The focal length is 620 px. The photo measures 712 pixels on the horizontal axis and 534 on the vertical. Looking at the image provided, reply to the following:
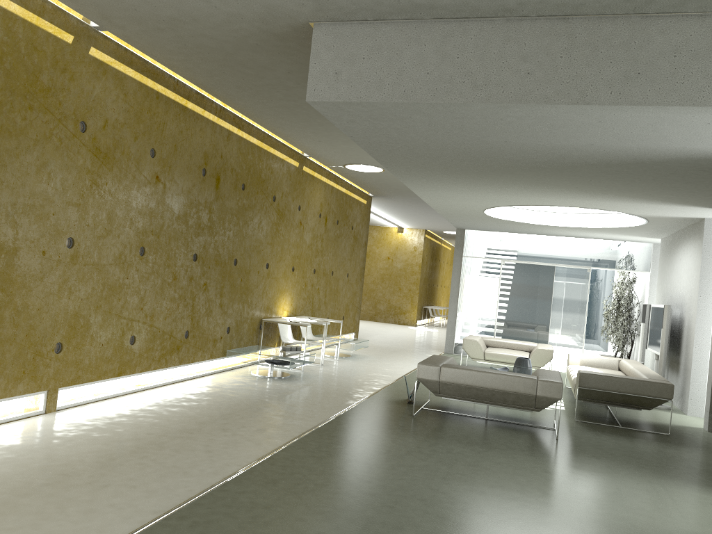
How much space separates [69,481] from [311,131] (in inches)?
221

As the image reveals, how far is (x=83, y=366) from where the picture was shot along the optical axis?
5561 mm

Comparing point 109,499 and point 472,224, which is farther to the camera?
point 472,224

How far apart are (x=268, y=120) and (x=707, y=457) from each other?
6202mm

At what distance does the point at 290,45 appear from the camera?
522 cm

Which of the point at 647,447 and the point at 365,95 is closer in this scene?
the point at 365,95

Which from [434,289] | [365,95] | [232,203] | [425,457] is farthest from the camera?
[434,289]

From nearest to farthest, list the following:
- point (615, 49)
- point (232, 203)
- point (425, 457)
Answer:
1. point (615, 49)
2. point (425, 457)
3. point (232, 203)

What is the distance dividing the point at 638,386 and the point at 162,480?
542 cm

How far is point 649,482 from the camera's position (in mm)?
4941

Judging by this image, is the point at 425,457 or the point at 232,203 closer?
the point at 425,457

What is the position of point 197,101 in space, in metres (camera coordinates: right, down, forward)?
(-1.78, -1.86, 6.93)

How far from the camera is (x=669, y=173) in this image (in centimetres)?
592

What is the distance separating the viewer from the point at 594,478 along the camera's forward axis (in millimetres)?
4922

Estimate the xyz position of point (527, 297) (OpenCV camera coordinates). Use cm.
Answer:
(357, 63, 1283)

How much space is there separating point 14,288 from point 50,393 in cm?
101

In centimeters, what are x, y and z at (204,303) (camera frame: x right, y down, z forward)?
(-184, 44, 746)

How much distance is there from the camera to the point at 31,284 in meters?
4.90

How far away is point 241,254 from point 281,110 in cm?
204

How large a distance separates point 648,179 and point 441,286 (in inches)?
762

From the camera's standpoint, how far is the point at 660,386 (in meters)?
6.94

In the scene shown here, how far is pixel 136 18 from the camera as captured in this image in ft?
16.3

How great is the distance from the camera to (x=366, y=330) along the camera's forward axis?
673 inches
